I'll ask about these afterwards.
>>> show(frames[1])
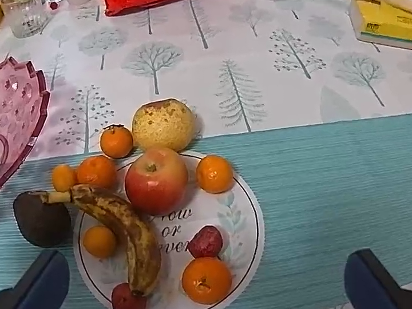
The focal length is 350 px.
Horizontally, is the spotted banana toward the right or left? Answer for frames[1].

left

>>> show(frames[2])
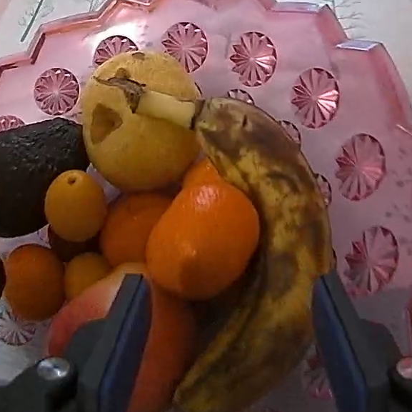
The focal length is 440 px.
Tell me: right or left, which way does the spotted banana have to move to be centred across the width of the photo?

left

